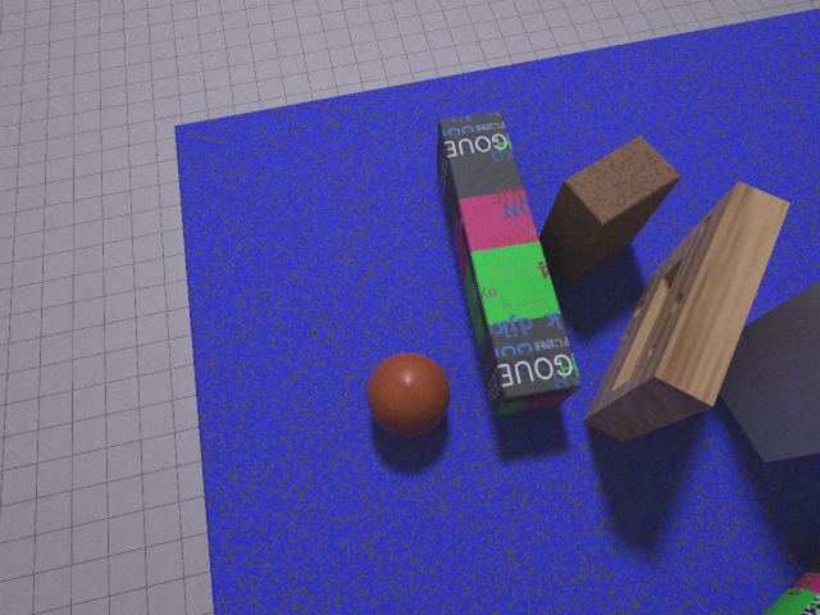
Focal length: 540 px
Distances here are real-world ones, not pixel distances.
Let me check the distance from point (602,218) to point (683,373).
88 millimetres
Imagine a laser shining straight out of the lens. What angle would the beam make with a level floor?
68°
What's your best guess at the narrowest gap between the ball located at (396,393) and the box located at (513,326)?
23 millimetres
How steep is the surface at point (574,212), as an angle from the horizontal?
90°
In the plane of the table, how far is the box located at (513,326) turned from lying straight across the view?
80°
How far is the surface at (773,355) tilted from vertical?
0°
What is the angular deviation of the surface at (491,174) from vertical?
90°
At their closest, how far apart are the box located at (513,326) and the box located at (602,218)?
11 millimetres
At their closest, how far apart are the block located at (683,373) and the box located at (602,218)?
23 millimetres
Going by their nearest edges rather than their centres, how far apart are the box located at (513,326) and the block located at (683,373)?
14 millimetres
